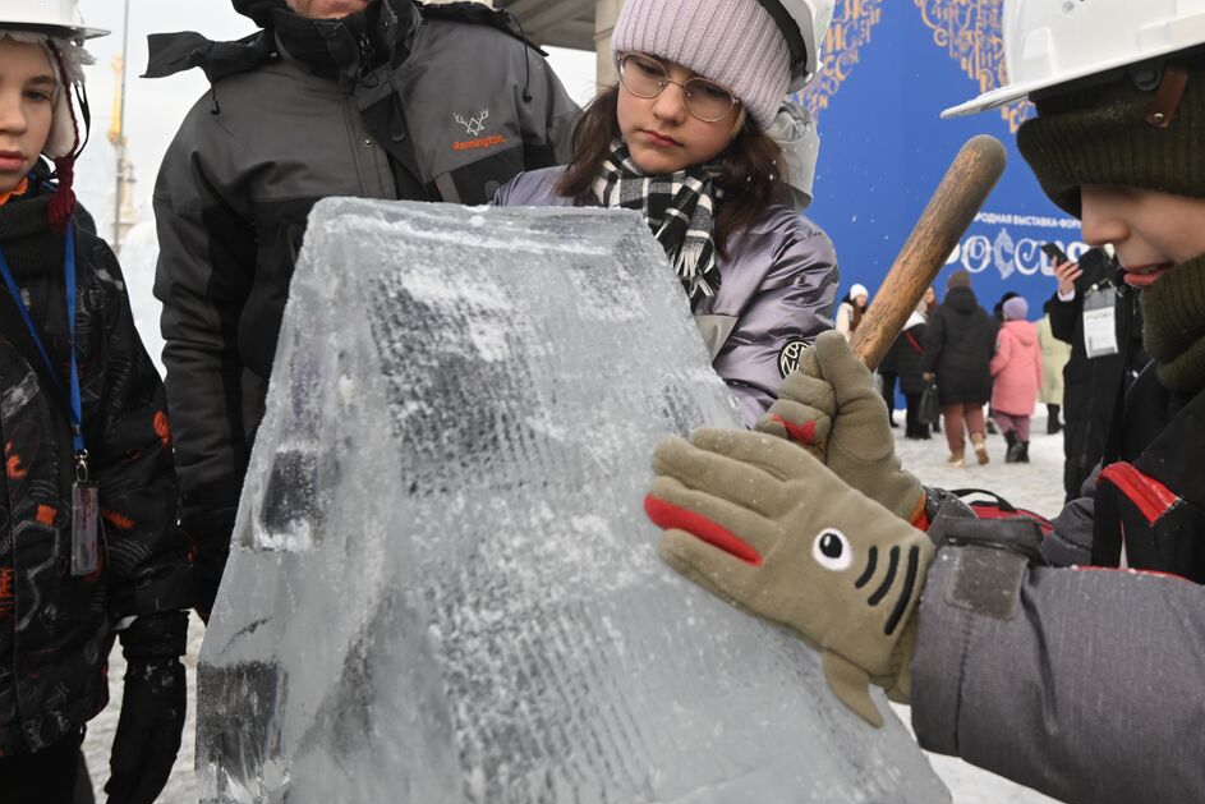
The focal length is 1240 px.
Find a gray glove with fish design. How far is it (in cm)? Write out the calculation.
Location: (796, 551)
Opposite edges: (660, 444), (910, 651)
Size in the image = sqrt((910 - 660)**2 + (651 - 444)**2) = 325 px
Physical size ~ 17.1 cm
Distance = focal length * physical size / size in the image = 1240 * 17.1 / 325 = 65.2 cm
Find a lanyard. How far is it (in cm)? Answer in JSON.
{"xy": [32, 327], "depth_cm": 117.6}
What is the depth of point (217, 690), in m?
0.740
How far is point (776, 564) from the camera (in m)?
0.644
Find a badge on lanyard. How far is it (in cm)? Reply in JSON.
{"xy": [82, 476], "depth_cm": 118.3}
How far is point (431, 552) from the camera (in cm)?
63.4
